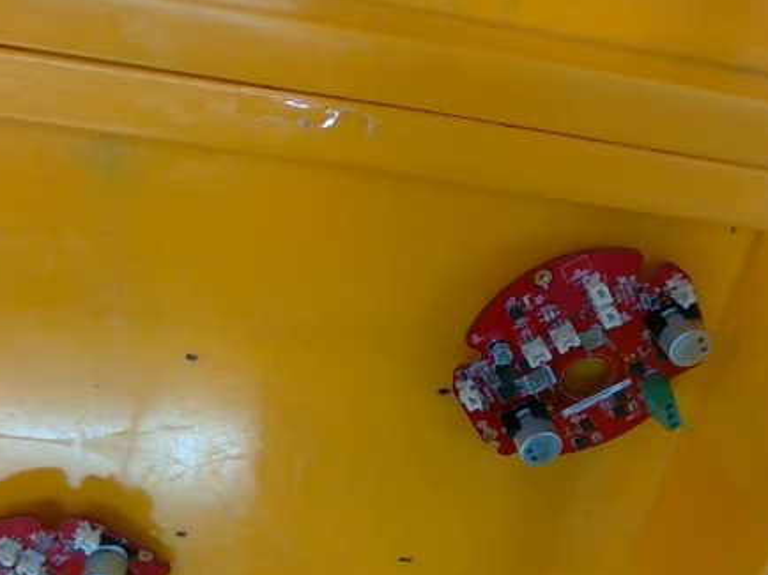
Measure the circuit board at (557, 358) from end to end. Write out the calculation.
Real size ≈ 8.8 cm
Edges: (453, 386), (701, 320)
Size in pixels = √((701 - 453)² + (386 - 320)²) = 257 px
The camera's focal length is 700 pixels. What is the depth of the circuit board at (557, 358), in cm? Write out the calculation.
Depth = focal length · real size / size in pixels = 700 · 8.8 / 257 = 24.0 cm
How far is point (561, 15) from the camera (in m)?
0.212
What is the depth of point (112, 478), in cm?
27.5
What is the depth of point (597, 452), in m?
0.282
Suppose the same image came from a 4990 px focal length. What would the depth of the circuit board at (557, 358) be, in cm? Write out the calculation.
Depth = focal length · real size / size in pixels = 4990 · 8.8 / 257 = 170.9 cm
